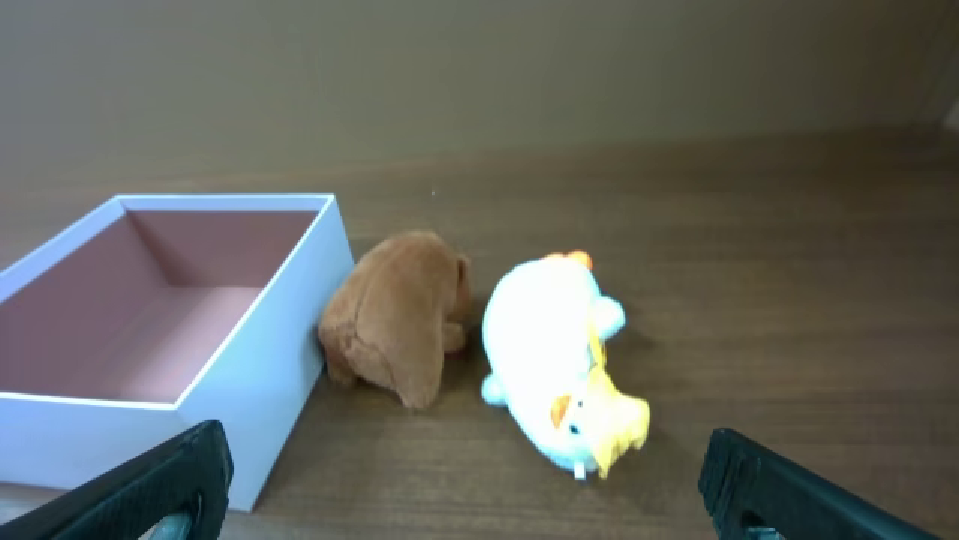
Question for the scene: gripper goes 28 cm ahead in its facing direction — is the white plush duck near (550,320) still beyond it? True or false?

False

Are the gripper and the white plush duck aligned to within 3 cm? True or false?

False

sideways offset the brown plush toy vs gripper
Give it in centimeters.

4.6 cm to the left

